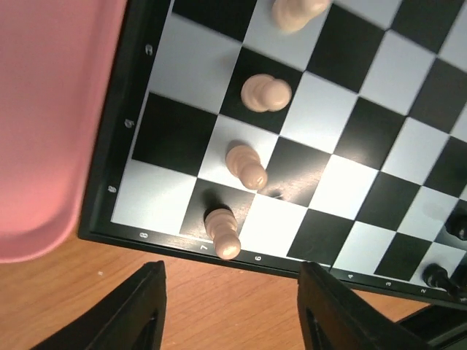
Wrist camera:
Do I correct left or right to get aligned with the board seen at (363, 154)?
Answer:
Right
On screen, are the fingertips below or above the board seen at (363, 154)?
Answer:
Below
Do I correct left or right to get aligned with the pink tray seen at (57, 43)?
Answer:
Left
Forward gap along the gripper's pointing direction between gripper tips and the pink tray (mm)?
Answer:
Roughly 59 millimetres
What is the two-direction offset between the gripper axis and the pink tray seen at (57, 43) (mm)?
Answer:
Left by 74 millimetres, up by 72 millimetres
